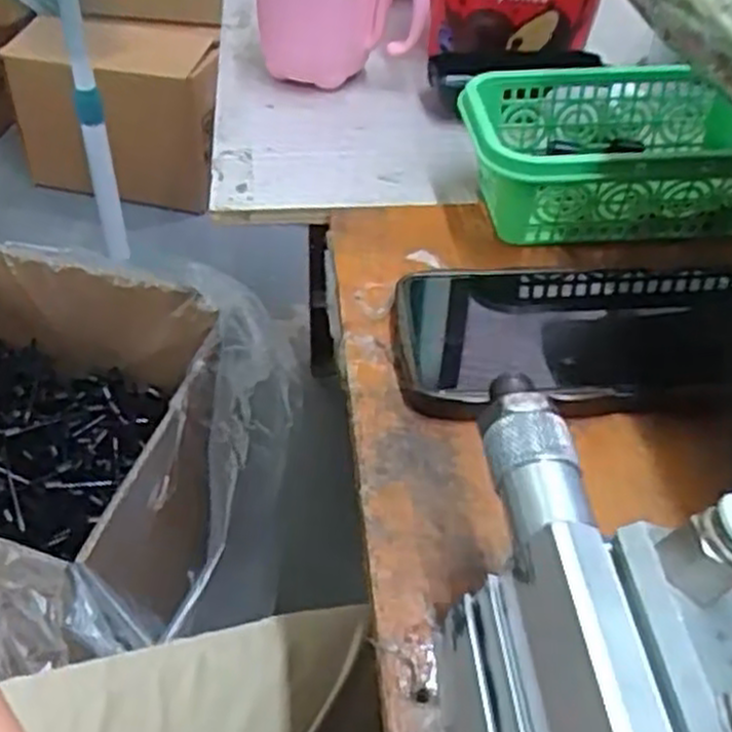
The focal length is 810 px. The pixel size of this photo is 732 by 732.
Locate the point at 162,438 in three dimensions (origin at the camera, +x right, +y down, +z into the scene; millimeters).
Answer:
(-165, 59, 653)

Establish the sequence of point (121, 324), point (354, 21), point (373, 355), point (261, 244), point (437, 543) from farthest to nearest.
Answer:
point (261, 244) → point (121, 324) → point (354, 21) → point (373, 355) → point (437, 543)

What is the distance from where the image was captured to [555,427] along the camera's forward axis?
8.93 inches

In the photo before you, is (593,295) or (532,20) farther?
(532,20)

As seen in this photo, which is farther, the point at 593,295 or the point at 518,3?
the point at 518,3

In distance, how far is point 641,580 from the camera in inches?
6.92

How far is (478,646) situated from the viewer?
0.630ft

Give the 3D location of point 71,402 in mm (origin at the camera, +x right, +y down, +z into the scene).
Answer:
(-313, 40, 842)

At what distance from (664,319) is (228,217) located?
9.28 inches

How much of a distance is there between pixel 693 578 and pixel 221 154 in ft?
1.201

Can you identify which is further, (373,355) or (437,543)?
(373,355)

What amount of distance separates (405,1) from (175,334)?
0.394 m

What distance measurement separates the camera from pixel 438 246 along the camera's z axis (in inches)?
16.00

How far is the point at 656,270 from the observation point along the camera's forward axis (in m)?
0.413

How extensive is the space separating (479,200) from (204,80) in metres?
1.151

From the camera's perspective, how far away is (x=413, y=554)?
0.926ft

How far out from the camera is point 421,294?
416mm

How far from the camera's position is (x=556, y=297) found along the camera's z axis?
1.373 ft

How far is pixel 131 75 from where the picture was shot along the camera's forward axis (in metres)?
1.484

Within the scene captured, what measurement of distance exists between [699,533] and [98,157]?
1.203 metres

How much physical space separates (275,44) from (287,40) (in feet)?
0.040

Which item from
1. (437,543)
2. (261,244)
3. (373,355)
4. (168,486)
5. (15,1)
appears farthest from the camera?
(15,1)

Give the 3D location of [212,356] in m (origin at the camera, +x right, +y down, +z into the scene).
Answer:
(-0.138, -0.008, 0.716)
